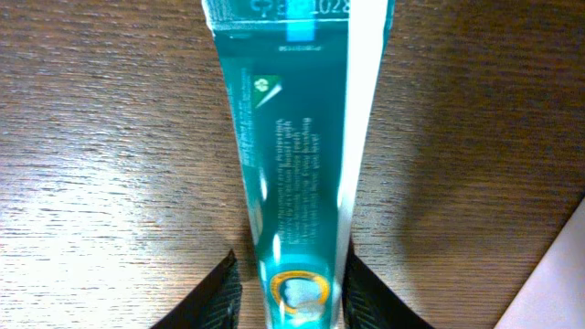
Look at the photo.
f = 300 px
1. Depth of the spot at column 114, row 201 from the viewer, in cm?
8.4 centimeters
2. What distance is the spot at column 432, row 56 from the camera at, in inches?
2.6 inches
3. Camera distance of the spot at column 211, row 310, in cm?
6.4 centimeters
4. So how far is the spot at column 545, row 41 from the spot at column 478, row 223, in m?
0.051 meters
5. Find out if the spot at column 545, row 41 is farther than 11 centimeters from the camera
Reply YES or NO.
NO
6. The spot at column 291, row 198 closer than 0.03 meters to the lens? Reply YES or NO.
NO
